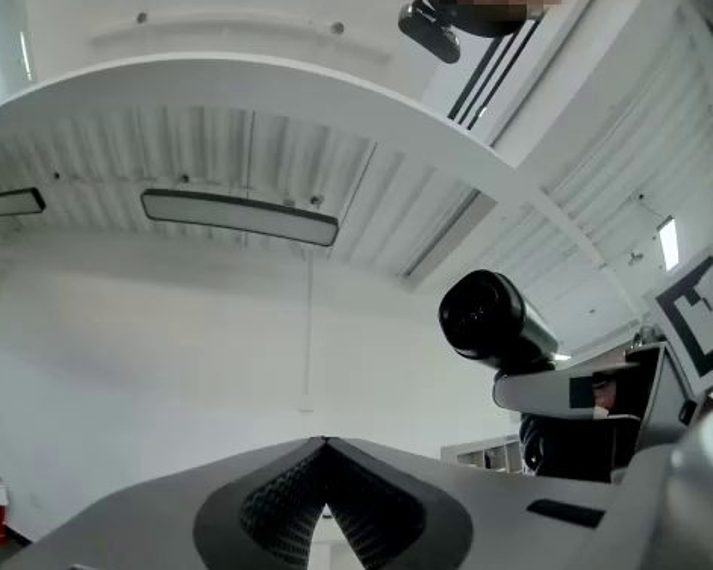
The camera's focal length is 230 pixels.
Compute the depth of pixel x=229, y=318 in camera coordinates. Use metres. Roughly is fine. 1.4
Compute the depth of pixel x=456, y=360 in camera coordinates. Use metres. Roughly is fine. 1.9
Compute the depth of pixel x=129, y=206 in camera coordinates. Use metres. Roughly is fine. 1.3
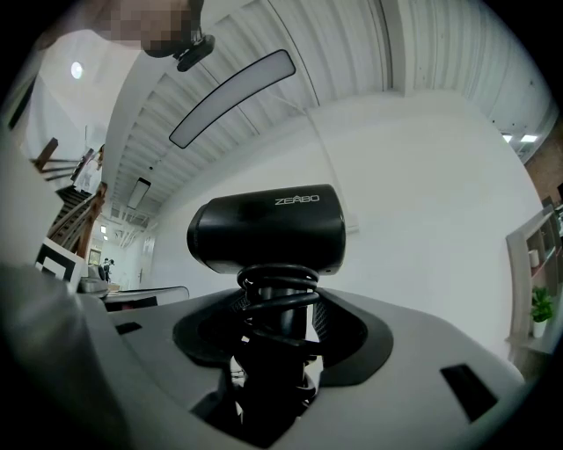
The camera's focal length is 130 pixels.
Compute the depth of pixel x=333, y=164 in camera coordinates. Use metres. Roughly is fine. 0.8
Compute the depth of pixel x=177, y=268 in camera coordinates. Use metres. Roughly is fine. 1.3
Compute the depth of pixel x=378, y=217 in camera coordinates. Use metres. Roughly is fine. 0.6
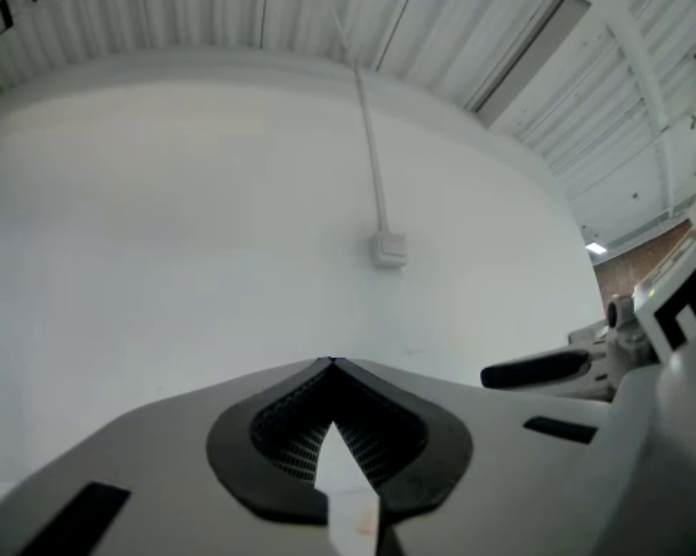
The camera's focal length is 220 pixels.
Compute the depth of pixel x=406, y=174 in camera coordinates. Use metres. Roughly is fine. 0.7
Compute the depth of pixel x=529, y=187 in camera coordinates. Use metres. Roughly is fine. 1.1
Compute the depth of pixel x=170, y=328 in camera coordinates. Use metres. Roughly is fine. 0.4
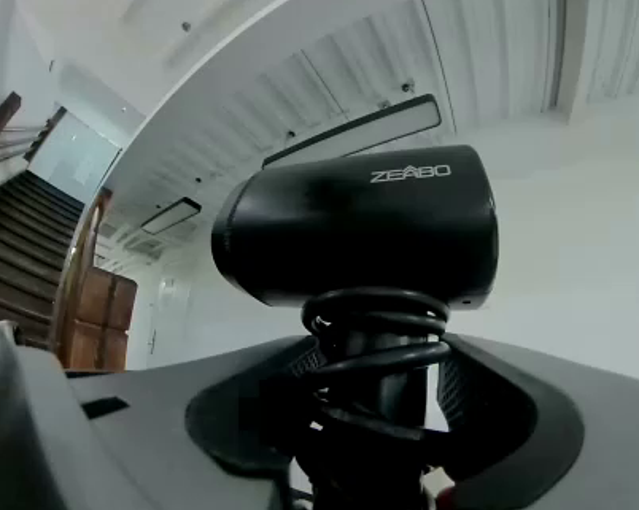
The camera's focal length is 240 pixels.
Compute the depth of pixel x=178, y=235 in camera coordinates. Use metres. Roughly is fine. 3.4
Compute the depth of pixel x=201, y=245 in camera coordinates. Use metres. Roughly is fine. 3.1
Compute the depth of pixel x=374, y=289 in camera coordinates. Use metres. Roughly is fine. 0.1
